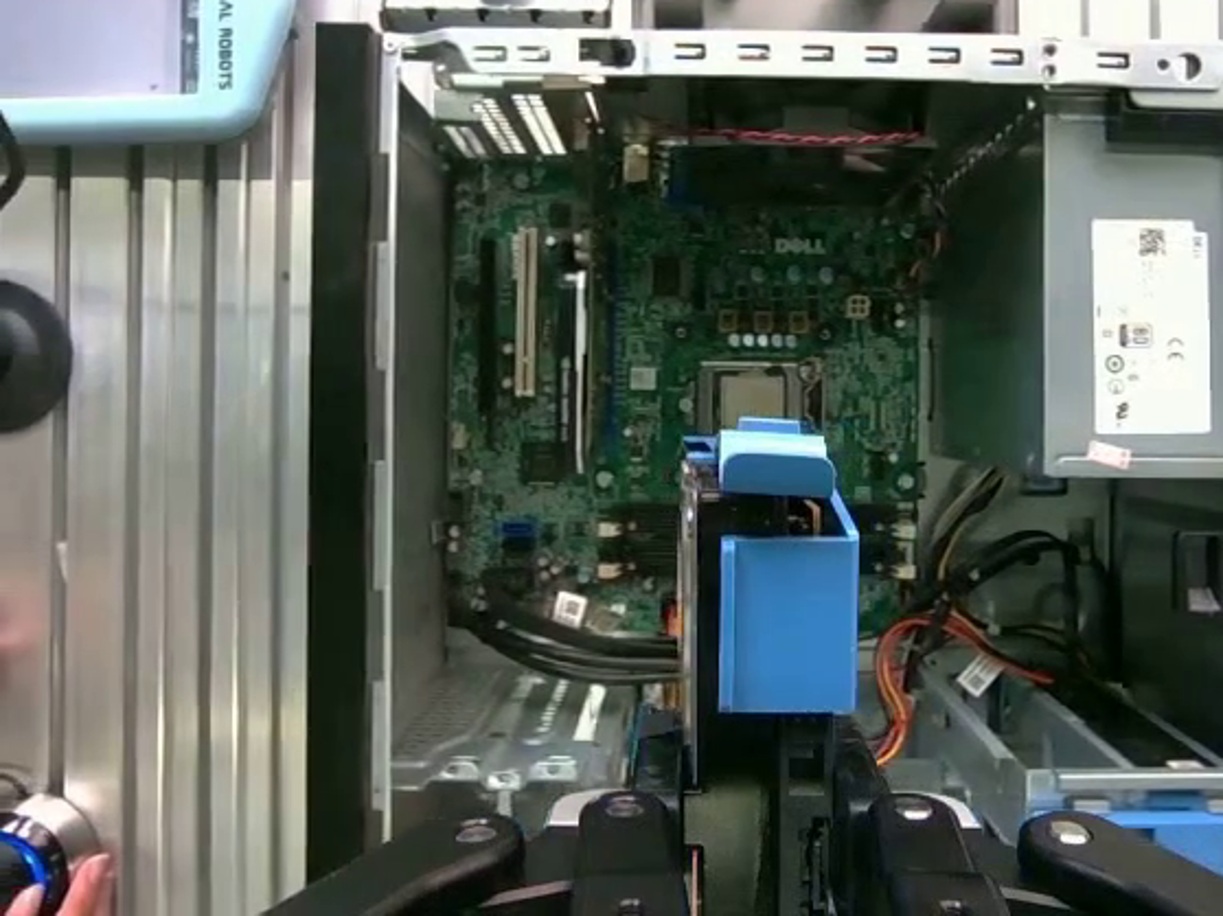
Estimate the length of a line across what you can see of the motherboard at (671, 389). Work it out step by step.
Real size ≈ 24.4 cm
Opposite edges: (449, 393), (918, 386)
Apparent size = sqrt((918 - 449)^2 + (393 - 386)^2) = 469 px
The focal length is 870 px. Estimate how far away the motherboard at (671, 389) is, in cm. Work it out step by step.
Distance = focal length * real size / apparent size = 870 * 24.4 / 469 = 45.3 cm
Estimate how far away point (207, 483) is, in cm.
46.4
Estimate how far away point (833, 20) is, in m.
0.466
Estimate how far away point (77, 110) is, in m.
0.427
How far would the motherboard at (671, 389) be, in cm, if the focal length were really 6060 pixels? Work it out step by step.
Distance = focal length * real size / apparent size = 6060 * 24.4 / 469 = 315.3 cm
